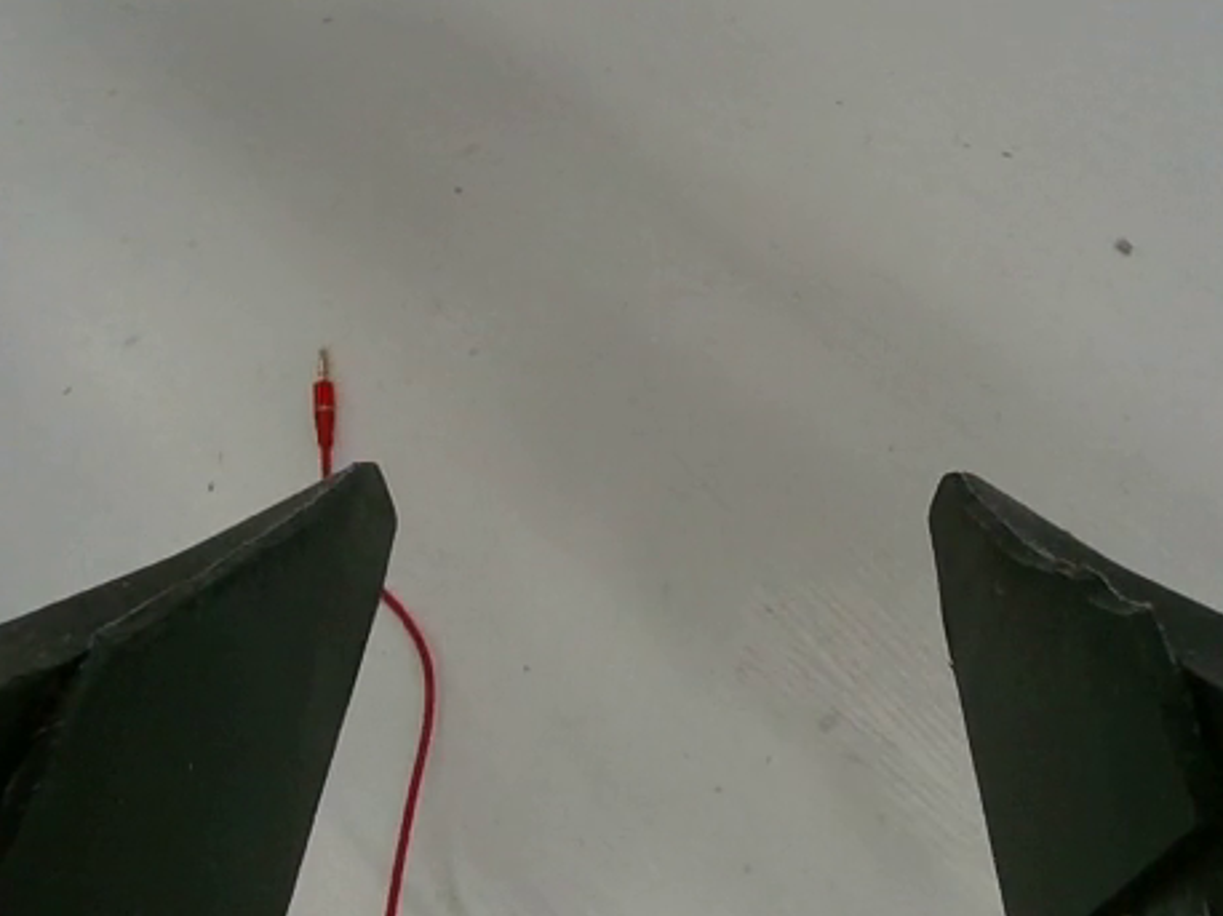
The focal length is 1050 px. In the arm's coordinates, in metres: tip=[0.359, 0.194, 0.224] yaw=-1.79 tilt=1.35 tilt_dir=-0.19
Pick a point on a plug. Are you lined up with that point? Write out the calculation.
Plug: at (327, 409)
Spot straight below the gripper: (739, 714)
Offset right in the image ≈ -0.152 m
Offset up in the image ≈ 0.108 m
Image right, in the arm's axes = (cos(yaw), sin(yaw)) = (cos(-1.79), sin(-1.79)) = (-0.217, -0.976)
Image up, in the arm's axes = (-sin(yaw), cos(yaw)) = (0.976, -0.217)
Move = offset right × image right + offset up × image up = -0.152 × (-0.217, -0.976) + 0.108 × (0.976, -0.217) = (0.138, 0.125) m
Goal = tip + move = (0.359, 0.194) + (0.138, 0.125) = (0.497, 0.319) m
Distance to move = √(0.138² + 0.125²) = 0.186 m
Lined up (within 0.02 m)? 0.186 ≥ 0.02, so no
